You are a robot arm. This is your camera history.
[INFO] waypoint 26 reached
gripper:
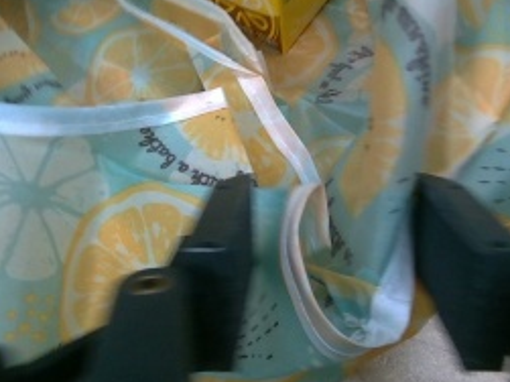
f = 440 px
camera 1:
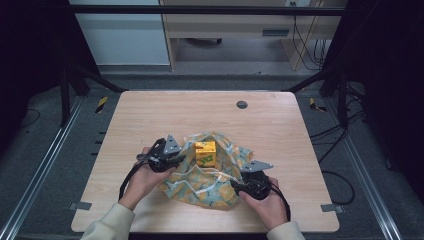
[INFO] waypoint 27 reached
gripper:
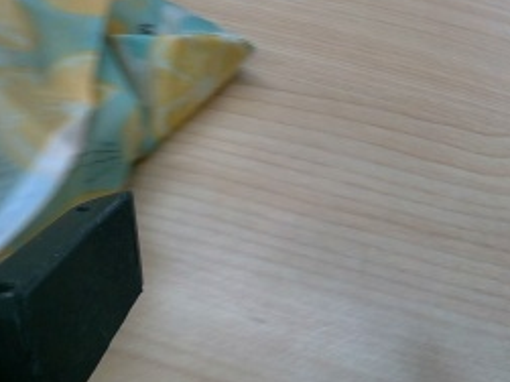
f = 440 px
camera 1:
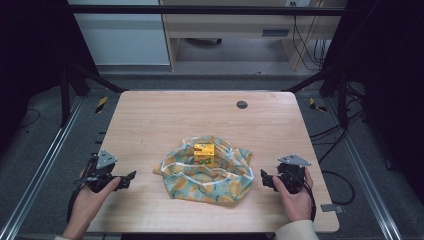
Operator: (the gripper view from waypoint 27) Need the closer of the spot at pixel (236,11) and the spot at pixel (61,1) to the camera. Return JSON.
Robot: {"value": "spot at pixel (61,1)"}
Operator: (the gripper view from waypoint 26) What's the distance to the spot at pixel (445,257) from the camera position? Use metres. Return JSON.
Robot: {"value_m": 0.078}
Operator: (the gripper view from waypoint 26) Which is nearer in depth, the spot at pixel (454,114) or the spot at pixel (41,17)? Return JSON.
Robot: {"value": "spot at pixel (454,114)"}
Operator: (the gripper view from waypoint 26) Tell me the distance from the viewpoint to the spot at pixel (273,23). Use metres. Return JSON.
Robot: {"value_m": 0.168}
